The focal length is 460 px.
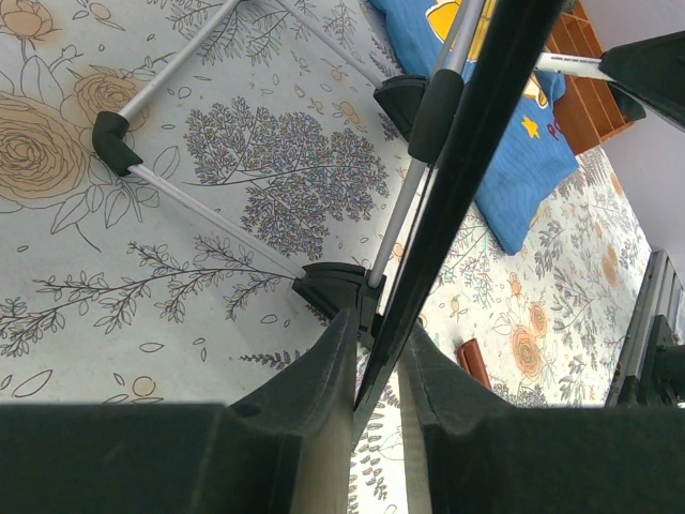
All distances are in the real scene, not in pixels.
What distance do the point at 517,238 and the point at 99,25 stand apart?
1.010 ft

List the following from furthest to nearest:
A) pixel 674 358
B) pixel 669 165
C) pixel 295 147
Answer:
pixel 669 165 → pixel 674 358 → pixel 295 147

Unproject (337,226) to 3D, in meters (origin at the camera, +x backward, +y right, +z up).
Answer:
(-0.256, -0.002, 0.017)

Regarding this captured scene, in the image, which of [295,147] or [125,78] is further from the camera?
[295,147]

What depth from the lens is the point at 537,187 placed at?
408 millimetres

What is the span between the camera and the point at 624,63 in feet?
0.783

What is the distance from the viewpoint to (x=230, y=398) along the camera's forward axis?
0.613 ft

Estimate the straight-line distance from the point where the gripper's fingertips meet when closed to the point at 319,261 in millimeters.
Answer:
95

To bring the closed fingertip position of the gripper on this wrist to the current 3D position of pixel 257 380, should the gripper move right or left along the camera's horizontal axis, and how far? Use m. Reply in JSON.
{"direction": "left", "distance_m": 0.047}

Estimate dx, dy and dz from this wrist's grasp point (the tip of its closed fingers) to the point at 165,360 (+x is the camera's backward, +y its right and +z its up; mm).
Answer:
(-28, -77, -18)

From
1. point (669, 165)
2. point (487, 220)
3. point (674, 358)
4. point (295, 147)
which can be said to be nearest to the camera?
point (295, 147)

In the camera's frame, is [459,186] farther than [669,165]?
No

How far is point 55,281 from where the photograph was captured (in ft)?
0.534

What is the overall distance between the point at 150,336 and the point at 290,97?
0.511 ft

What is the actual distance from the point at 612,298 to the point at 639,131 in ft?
1.179

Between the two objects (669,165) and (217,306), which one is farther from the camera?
(669,165)

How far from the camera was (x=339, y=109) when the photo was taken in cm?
29.2

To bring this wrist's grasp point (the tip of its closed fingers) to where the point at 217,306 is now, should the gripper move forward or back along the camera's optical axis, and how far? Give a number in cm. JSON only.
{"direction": "forward", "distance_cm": 4.8}

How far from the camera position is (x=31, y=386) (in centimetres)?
14.9

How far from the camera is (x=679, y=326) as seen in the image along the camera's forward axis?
0.650m

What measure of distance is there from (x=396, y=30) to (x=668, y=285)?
0.609 m

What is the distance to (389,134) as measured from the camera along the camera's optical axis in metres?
0.318

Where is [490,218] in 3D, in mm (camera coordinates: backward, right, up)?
(-359, 119, 30)

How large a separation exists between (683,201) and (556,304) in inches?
19.12

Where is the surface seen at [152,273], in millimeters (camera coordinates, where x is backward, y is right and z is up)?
(-184, -73, -6)

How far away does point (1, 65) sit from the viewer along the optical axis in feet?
0.575

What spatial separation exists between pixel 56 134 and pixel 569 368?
390 mm
